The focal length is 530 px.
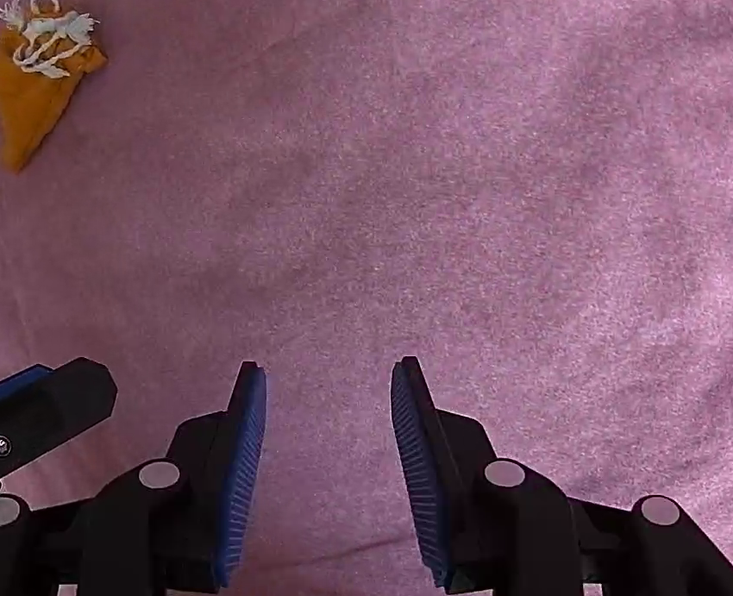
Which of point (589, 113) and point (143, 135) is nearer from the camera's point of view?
point (589, 113)

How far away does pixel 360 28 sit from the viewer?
0.692ft

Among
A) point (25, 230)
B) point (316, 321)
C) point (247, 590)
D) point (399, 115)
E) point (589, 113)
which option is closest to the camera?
point (589, 113)

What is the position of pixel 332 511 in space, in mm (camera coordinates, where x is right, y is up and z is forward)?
(-14, -101, 235)

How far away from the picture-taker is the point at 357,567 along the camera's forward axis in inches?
9.05

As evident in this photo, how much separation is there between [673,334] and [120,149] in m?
0.29

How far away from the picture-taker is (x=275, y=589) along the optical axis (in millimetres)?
250

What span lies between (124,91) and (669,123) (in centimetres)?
28.4

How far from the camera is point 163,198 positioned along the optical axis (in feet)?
0.87

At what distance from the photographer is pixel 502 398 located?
0.656 ft

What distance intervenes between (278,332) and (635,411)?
0.514 ft

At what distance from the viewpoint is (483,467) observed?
0.285 feet

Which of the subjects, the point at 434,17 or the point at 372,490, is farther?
the point at 372,490

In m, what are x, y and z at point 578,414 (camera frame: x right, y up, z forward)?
(0.081, -0.046, 0.188)

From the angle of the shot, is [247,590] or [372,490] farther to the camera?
[247,590]

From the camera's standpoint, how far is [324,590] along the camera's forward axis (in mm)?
237

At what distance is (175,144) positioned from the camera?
0.26 m

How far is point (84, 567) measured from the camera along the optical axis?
57mm

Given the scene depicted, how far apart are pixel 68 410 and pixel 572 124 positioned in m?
0.19

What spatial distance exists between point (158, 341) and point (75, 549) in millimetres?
220

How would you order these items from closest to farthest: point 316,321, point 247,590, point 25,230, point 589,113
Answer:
point 589,113
point 316,321
point 247,590
point 25,230

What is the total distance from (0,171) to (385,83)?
32.4 centimetres

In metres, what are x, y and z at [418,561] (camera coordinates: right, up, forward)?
(0.025, -0.119, 0.217)
